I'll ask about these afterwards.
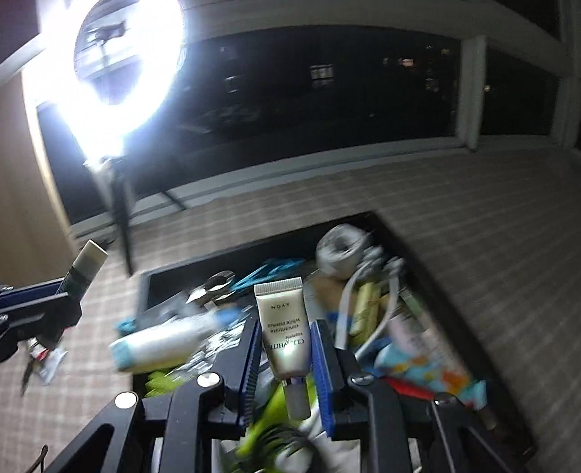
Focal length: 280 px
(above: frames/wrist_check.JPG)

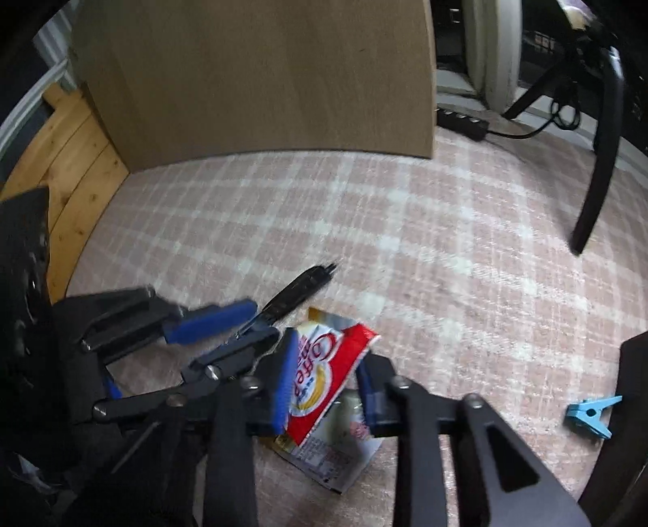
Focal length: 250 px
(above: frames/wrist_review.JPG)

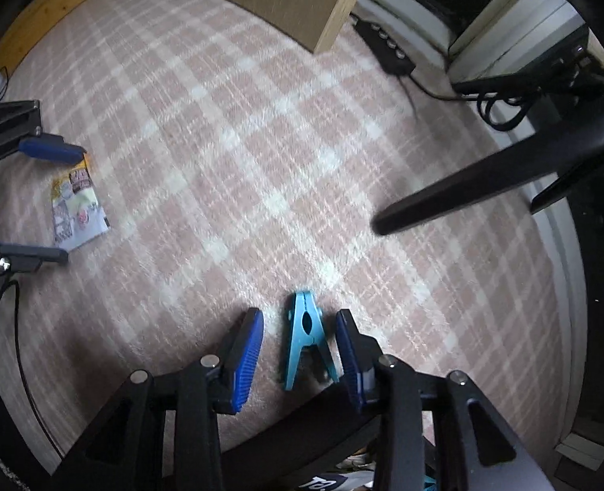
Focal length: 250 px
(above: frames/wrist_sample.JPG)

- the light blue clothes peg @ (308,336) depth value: 0.12 m
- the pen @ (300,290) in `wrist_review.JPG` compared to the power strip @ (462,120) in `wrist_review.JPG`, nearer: The pen
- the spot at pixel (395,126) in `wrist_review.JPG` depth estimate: 0.17 m
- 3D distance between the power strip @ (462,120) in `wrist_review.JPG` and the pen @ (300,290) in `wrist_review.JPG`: 0.23 m
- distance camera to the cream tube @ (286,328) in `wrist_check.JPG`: 0.12 m
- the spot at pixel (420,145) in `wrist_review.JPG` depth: 0.17 m
